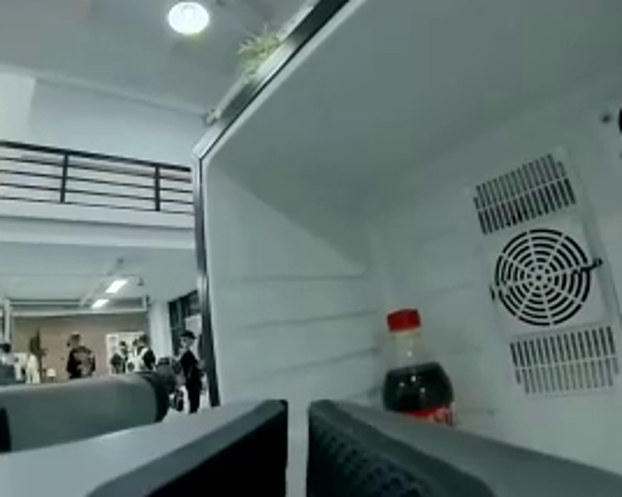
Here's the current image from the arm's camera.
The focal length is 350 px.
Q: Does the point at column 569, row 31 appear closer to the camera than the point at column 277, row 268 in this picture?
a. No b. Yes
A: b.
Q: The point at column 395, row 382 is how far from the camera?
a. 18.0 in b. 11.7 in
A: b.
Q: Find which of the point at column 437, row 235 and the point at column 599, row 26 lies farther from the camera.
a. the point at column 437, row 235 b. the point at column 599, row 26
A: a.
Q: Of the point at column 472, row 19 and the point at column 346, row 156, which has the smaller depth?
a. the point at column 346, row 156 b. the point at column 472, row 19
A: b.
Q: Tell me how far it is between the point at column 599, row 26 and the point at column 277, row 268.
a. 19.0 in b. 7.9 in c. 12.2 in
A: c.
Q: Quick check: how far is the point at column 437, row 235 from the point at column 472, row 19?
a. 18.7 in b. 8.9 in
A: b.
